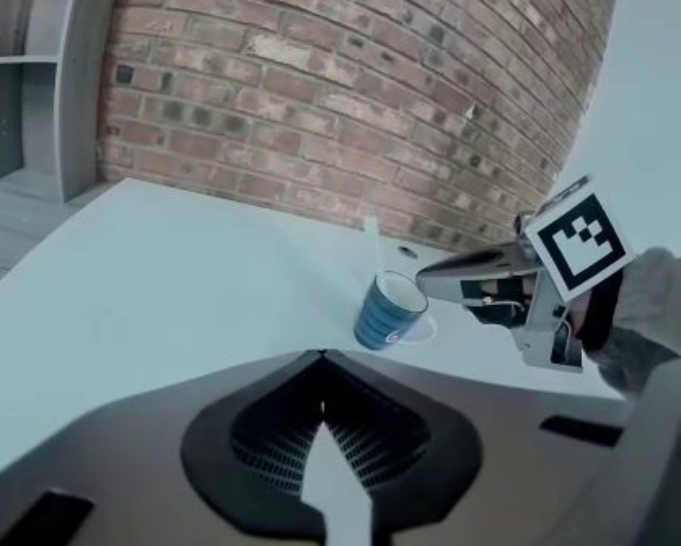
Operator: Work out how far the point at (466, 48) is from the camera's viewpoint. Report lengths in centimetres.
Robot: roughly 40.0 centimeters
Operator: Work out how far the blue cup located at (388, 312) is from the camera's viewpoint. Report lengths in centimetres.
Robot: roughly 28.8 centimeters
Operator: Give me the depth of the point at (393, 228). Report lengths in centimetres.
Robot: roughly 68.2 centimeters
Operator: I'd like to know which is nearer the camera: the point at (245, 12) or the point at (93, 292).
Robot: the point at (93, 292)
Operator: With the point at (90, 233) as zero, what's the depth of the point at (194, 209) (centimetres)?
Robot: roughly 16.3 centimeters
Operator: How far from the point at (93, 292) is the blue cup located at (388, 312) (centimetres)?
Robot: roughly 36.0 centimeters
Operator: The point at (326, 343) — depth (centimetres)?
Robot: roughly 32.7 centimeters
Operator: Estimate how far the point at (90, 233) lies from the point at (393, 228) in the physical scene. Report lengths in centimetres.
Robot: roughly 68.0 centimeters
